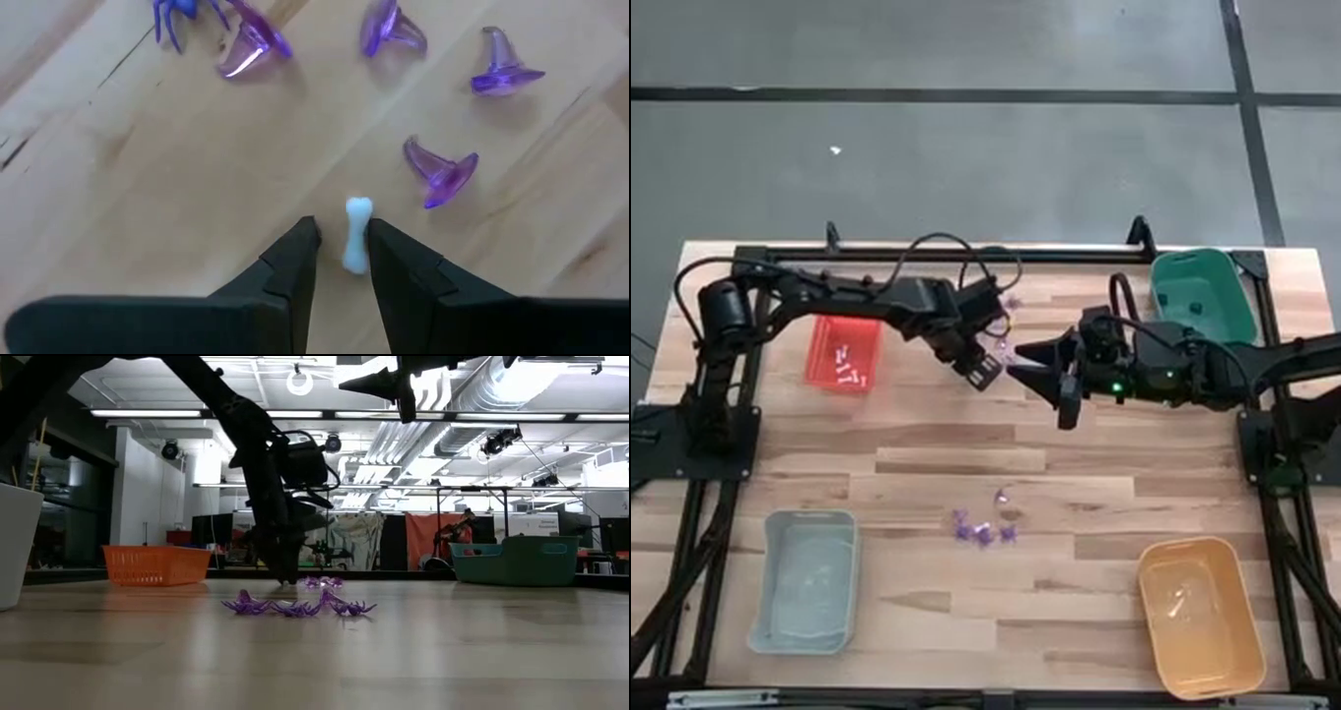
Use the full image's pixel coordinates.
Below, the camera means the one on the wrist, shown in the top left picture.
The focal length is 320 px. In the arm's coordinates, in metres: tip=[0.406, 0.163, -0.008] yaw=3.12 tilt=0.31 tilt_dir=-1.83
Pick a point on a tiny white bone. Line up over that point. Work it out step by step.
Tiny white bone: at (356, 236)
Going straight down, the gripper lands at: (345, 235)
Error right in the image ≈ 0.003 m
Error up in the image ≈ -0.001 m
Image right, in the arm's axes = (cos(yaw), sin(yaw)) = (cos(3.12), sin(3.12)) = (-1.000, 0.022)
Image up, in the arm's axes = (-sin(yaw), cos(yaw)) = (-0.022, -1.000)
Move = error right × image right + error up × image up = 0.003 × (-1.000, 0.022) + (-0.001) × (-0.022, -1.000) = (-0.003, 0.001) m
Goal = tip + move = (0.406, 0.163) + (-0.003, 0.001) = (0.403, 0.164) m
Length of the move = √((-0.003)² + 0.001²) = 0.003 m
Lined up before moving (within 0.02 m)? 0.003 < 0.02, so yes
